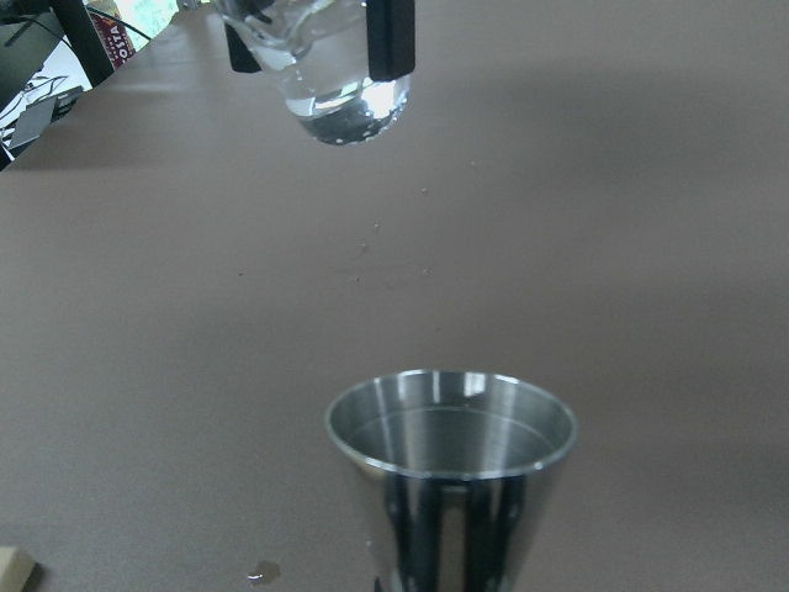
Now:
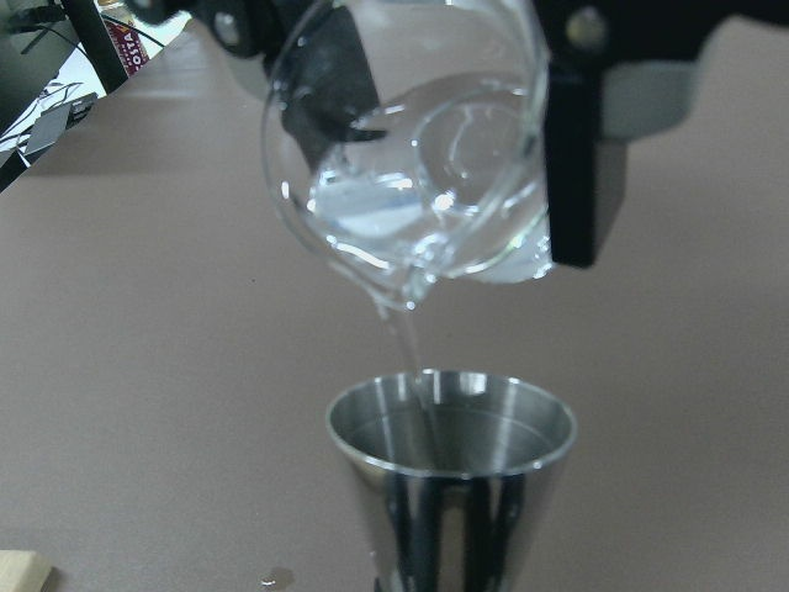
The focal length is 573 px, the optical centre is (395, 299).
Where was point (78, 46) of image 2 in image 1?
[63, 39]
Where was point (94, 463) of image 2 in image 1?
[78, 458]
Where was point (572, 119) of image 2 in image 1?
moved
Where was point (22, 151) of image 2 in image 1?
[7, 144]
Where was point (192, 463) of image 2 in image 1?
[178, 457]
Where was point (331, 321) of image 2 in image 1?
[318, 314]
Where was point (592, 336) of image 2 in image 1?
[580, 327]
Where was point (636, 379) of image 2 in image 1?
[624, 370]
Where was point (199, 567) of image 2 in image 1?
[184, 562]
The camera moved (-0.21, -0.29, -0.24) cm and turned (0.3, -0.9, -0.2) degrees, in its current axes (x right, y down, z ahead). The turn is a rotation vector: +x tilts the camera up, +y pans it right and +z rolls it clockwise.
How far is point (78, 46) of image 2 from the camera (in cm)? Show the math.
Same point in image 1: (63, 39)
Lens distortion: small
Corrected for the turn = (63, 39) rotated by (-0.3, 0.9, 0.2) degrees = (77, 44)
Shift in y = 44 - 46 = -2 px, too small to triangulate
Depth by eye ~ 84.8 cm
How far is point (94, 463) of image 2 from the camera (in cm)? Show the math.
Same point in image 1: (78, 458)
Lens distortion: small
Corrected for the turn = (78, 458) rotated by (-0.3, 0.9, 0.2) degrees = (89, 459)
Shift in x = 89 - 94 = -5 px, too small to triangulate
Depth by eye ~ 33.9 cm
